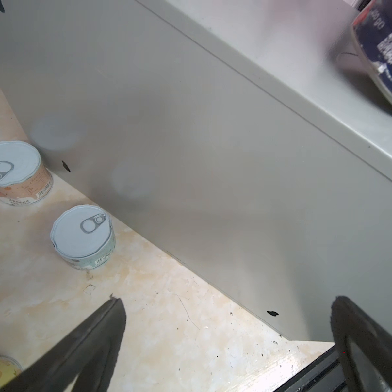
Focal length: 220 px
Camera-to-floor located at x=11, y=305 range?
Roughly 33.6 cm

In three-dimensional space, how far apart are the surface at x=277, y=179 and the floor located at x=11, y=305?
Roughly 38.2 cm

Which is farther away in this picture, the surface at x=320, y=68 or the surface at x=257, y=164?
The surface at x=257, y=164

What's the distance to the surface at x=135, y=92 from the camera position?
Roughly 16.7 cm

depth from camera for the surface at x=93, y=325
Roughly 8.5 cm

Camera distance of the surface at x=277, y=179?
Roughly 14.7 cm

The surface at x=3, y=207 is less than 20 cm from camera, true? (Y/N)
N

